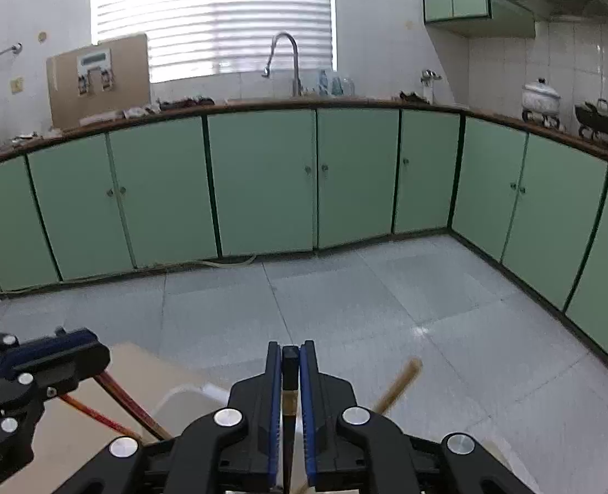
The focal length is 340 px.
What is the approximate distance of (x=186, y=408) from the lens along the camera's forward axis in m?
0.247

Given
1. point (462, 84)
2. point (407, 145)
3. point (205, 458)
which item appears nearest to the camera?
point (205, 458)

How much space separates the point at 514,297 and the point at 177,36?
2227 mm

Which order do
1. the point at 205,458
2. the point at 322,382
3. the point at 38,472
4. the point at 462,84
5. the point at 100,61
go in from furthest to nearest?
the point at 462,84 > the point at 100,61 > the point at 38,472 > the point at 322,382 > the point at 205,458

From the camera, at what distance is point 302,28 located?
5.647 ft

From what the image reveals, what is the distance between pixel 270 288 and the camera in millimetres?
1491

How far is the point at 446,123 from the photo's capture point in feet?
5.437

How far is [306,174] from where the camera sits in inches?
60.37

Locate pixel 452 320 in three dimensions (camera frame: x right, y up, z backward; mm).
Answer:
(612, -295, -1276)

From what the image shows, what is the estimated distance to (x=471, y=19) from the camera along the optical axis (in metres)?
1.480

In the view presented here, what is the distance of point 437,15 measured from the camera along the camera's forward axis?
5.604ft

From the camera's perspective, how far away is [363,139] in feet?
5.074

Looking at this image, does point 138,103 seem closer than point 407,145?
Yes

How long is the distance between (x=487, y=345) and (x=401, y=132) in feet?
3.560

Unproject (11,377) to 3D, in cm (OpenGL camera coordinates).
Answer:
(-12.8, -5.6, -9.8)

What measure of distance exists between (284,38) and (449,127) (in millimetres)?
1046

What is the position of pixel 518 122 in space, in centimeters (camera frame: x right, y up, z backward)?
(103.4, 60.9, -131.0)

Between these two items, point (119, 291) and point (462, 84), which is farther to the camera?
point (462, 84)

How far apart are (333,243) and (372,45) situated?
4.321 feet

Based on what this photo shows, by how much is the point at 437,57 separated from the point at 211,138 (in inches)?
68.51

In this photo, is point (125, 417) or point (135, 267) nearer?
point (125, 417)

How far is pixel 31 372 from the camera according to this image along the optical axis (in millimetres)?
108

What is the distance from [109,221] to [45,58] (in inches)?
45.44
